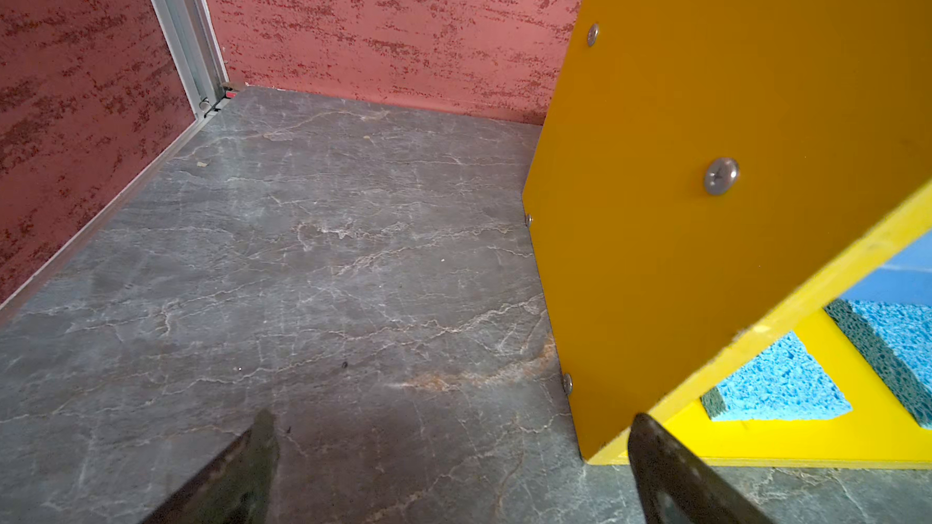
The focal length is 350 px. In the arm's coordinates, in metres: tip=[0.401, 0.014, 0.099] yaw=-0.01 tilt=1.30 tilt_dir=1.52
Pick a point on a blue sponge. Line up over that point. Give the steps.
Blue sponge: pixel (774, 384)
Going straight down, the gripper lands at: (424, 520)
Gap right in the picture: about 0.187 m
Gap up in the picture: about 0.052 m
Picture right, in the arm's axes = (cos(yaw), sin(yaw)) = (cos(-0.01), sin(-0.01)) = (1.000, -0.010)
Picture up, in the arm's axes = (-sin(yaw), cos(yaw)) = (0.010, 1.000)
Move = gap right * picture right + gap up * picture up = 0.187 * (1.000, -0.010) + 0.052 * (0.010, 1.000) = (0.188, 0.050) m
Target = tip + move = (0.401, 0.014) + (0.188, 0.050) = (0.589, 0.064) m
Distance to move = sqrt(0.188^2 + 0.050^2) = 0.195 m
Lined up already (within 0.02 m)? 0.195 >= 0.02, so no
